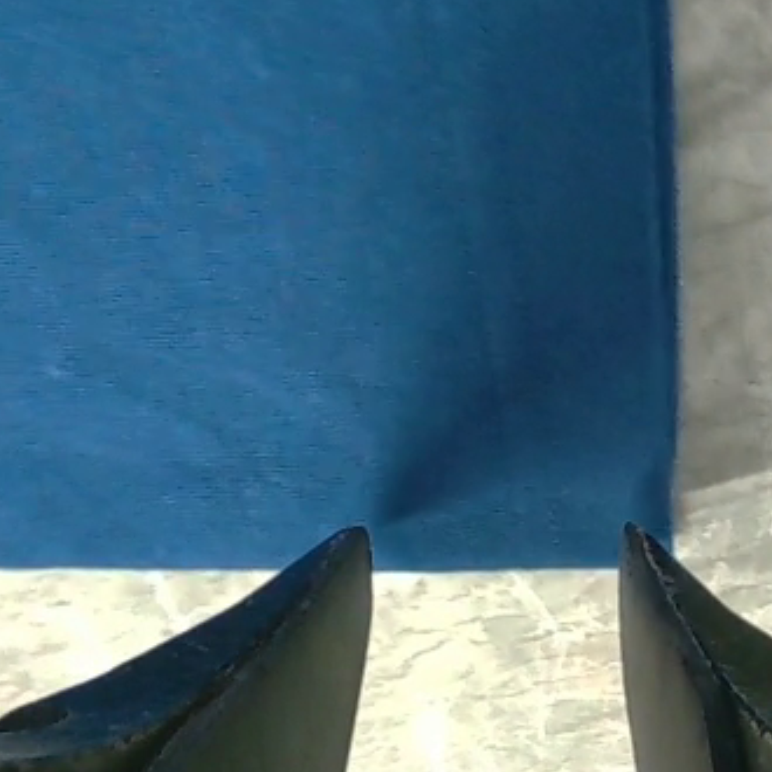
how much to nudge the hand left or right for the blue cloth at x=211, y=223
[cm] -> 3.8 centimetres to the left.
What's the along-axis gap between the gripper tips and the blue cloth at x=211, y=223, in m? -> Estimated 0.023 metres.
